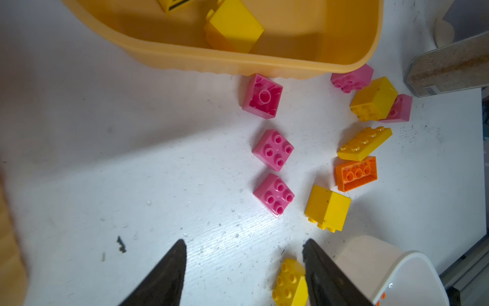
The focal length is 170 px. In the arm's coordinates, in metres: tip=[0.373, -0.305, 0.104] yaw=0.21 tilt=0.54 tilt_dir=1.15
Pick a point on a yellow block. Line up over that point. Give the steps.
Yellow block: at (359, 148)
Spot straight below the gripper: (212, 197)
Offset right in the picture ≈ 0.177 m
Offset up in the picture ≈ 0.048 m
Picture right, in the arm's axes = (cos(yaw), sin(yaw)) = (cos(0.21), sin(0.21)) = (0.978, 0.208)
Picture up, in the arm's axes = (-sin(yaw), cos(yaw)) = (-0.208, 0.978)
Move = offset right × picture right + offset up × picture up = 0.177 × (0.978, 0.208) + 0.048 × (-0.208, 0.978) = (0.163, 0.084) m
New position = tip + move = (0.373, -0.305) + (0.163, 0.084) = (0.536, -0.221) m
Distance to move = √(0.163² + 0.084²) = 0.183 m
Lined up before the move (within 0.02 m)? 0.183 ≥ 0.02, so no
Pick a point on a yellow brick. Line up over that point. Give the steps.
Yellow brick: at (328, 205)
Spot straight below the gripper: (212, 197)
Offset right in the picture ≈ 0.128 m
Offset up in the picture ≈ -0.013 m
Picture right, in the arm's axes = (cos(yaw), sin(yaw)) = (cos(0.21), sin(0.21)) = (0.978, 0.208)
Picture up, in the arm's axes = (-sin(yaw), cos(yaw)) = (-0.208, 0.978)
Move = offset right × picture right + offset up × picture up = 0.128 × (0.978, 0.208) + (-0.013) × (-0.208, 0.978) = (0.128, 0.014) m
New position = tip + move = (0.373, -0.305) + (0.128, 0.014) = (0.501, -0.291) m
Distance to move = √(0.128² + 0.014²) = 0.129 m
Lined up before the move (within 0.02 m)? 0.129 ≥ 0.02, so no
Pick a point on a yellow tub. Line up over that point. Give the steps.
Yellow tub: at (321, 36)
Spot straight below the gripper: (212, 197)
Offset right in the picture ≈ 0.132 m
Offset up in the picture ≈ 0.174 m
Picture right, in the arm's axes = (cos(yaw), sin(yaw)) = (cos(0.21), sin(0.21)) = (0.978, 0.208)
Picture up, in the arm's axes = (-sin(yaw), cos(yaw)) = (-0.208, 0.978)
Move = offset right × picture right + offset up × picture up = 0.132 × (0.978, 0.208) + 0.174 × (-0.208, 0.978) = (0.093, 0.198) m
New position = tip + move = (0.373, -0.305) + (0.093, 0.198) = (0.466, -0.107) m
Distance to move = √(0.093² + 0.198²) = 0.219 m
Lined up before the move (within 0.02 m)? 0.219 ≥ 0.02, so no
